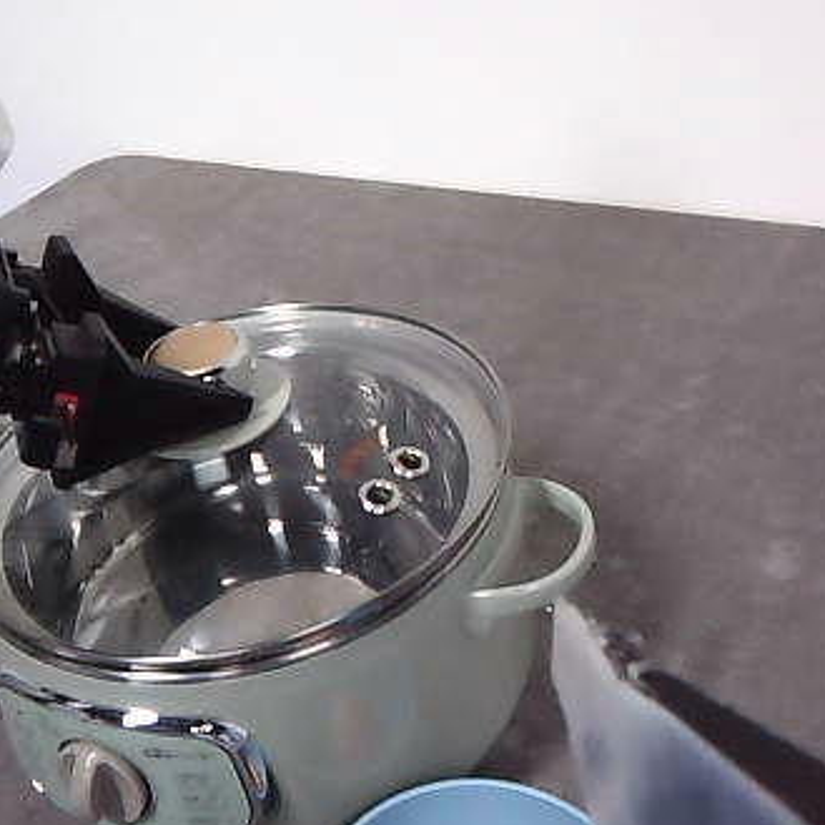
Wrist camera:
**What's the depth to the knob at pixel (x=106, y=791)?**
I'd say 0.422 m.

**How broad is the knob at pixel (x=106, y=791)?**
Just about 0.031 m.

